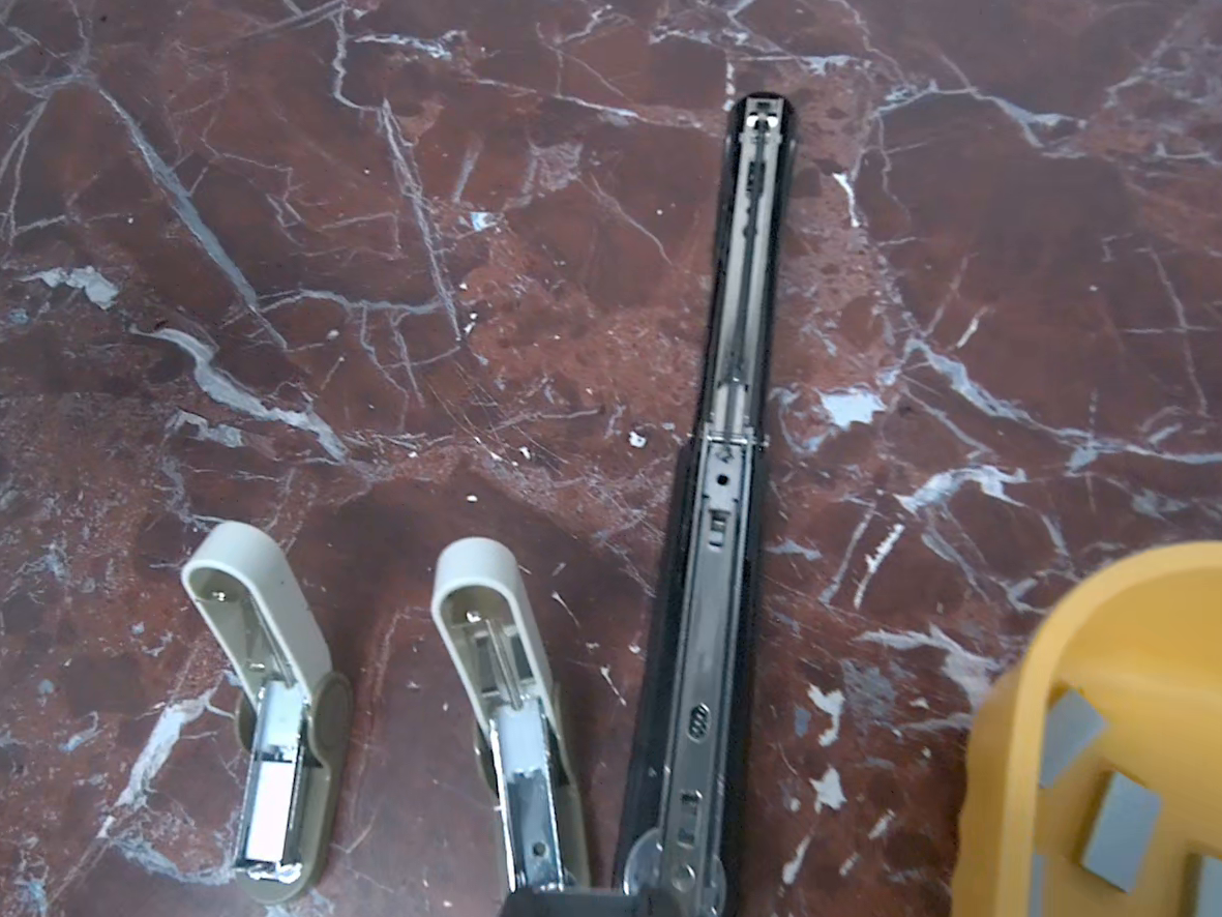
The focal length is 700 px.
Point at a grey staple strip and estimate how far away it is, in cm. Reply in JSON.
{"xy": [1120, 836], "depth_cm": 19.1}
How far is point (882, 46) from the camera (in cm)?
31.2
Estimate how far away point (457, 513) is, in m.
0.260
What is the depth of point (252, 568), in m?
0.188
